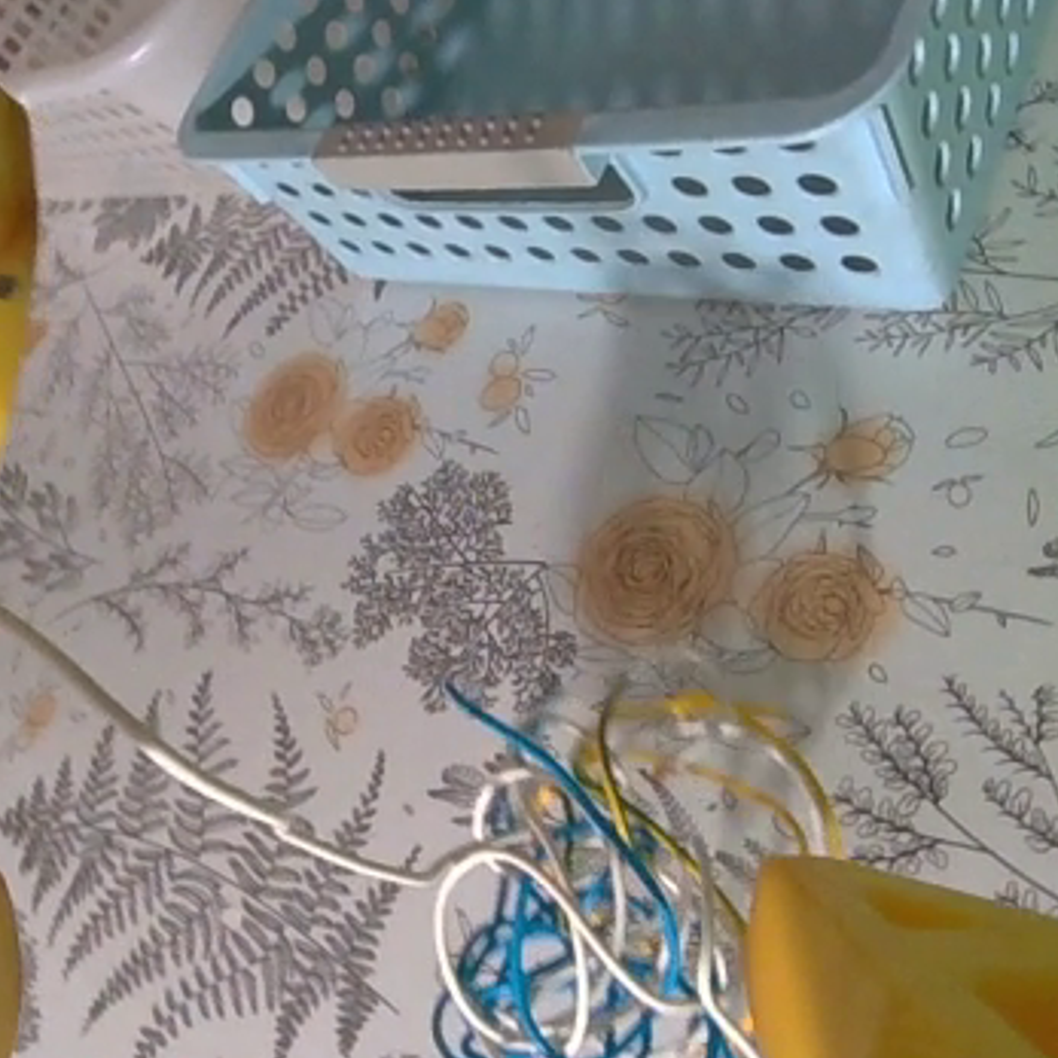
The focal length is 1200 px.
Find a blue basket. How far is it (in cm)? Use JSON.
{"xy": [620, 13], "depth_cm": 38.9}
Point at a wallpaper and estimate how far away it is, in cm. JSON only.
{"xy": [1007, 532], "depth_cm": 24.5}
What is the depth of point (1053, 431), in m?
0.249
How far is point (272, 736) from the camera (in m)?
0.329
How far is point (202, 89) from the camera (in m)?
0.353
